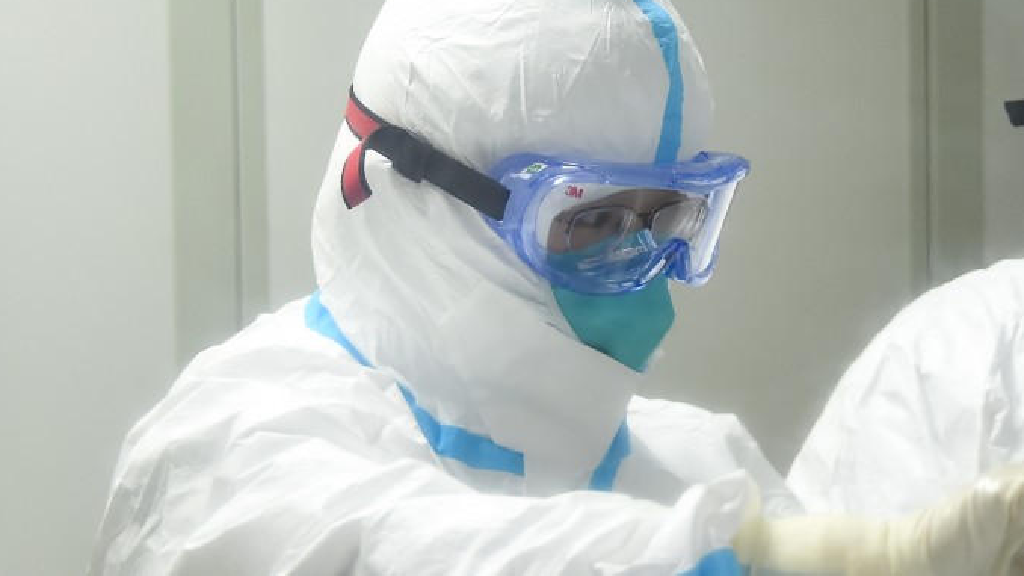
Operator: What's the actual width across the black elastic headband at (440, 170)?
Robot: 0.02 m
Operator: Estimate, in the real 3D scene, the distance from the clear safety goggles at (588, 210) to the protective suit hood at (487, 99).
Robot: 0.09 m
